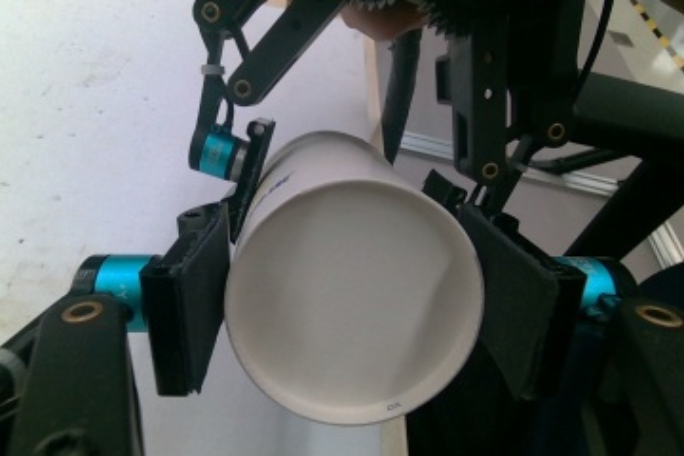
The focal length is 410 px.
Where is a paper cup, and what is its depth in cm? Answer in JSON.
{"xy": [354, 291], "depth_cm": 8.5}
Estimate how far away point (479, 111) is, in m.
0.125
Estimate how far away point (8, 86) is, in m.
0.292
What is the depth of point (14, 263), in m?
0.217
